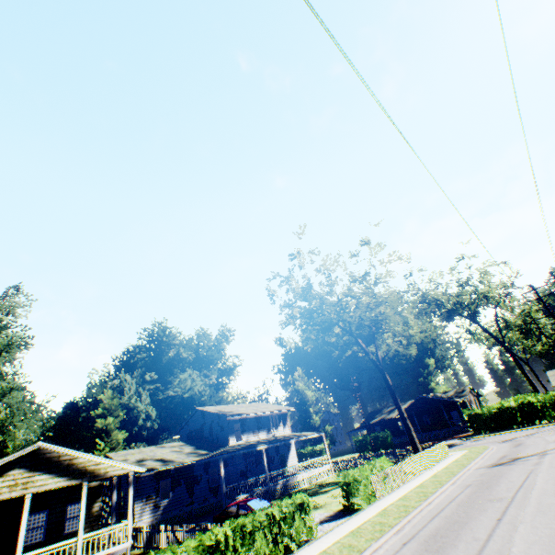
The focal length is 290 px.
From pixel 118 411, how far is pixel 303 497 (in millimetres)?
35654

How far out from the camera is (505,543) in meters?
8.91

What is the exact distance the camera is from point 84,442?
147ft

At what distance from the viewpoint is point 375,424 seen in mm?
59658

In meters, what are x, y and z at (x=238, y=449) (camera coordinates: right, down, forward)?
(-3.57, 15.91, 26.28)

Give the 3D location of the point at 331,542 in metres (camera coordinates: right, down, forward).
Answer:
(2.25, 11.24, 12.07)

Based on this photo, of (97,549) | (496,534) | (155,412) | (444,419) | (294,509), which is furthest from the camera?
(444,419)

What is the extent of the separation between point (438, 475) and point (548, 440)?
1156 cm

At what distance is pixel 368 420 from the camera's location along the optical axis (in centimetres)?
6099

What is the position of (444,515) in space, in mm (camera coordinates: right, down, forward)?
(7237, 10431, 12562)

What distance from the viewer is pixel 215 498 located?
27.4 m

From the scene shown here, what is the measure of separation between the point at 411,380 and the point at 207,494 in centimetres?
6582

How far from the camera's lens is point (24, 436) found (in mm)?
65482

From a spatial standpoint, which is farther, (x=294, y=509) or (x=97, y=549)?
(x=97, y=549)

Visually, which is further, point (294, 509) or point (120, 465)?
point (120, 465)

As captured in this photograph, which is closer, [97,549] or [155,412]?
[97,549]

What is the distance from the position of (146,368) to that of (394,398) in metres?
42.9

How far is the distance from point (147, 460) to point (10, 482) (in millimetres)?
13660

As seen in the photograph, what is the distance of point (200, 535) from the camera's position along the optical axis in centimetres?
1053

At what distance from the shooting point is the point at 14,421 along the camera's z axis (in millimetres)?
60273

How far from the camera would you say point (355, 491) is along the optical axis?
54.0ft

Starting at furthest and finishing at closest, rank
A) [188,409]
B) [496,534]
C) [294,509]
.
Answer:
1. [188,409]
2. [294,509]
3. [496,534]

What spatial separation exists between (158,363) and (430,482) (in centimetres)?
4528
